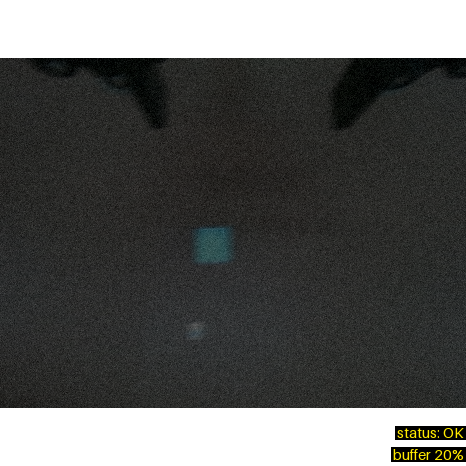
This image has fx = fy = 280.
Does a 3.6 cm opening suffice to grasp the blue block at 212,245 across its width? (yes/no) No
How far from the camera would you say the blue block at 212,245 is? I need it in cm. 50.2
